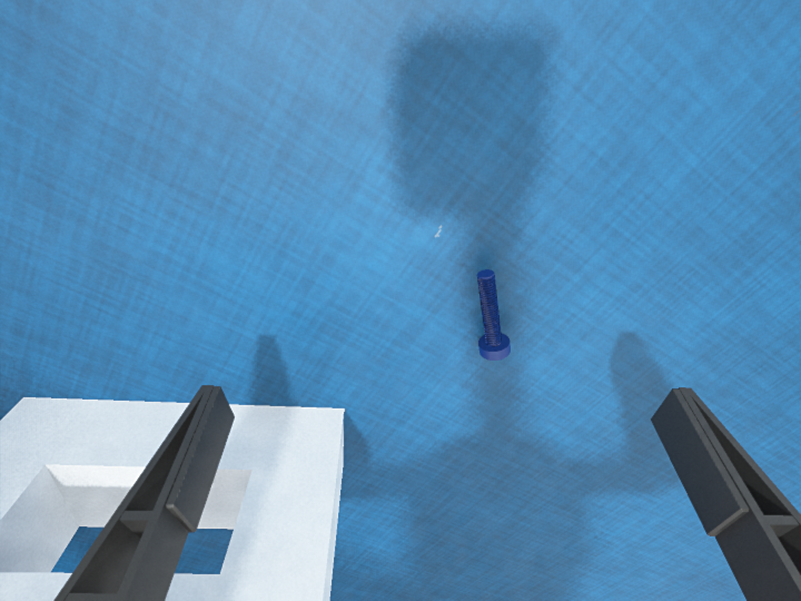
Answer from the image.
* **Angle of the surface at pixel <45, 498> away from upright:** 0°
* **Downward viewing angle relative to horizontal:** 58°
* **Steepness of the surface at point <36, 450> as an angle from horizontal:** 90°
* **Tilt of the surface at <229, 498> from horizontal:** 0°
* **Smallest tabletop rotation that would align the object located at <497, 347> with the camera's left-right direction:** 78°
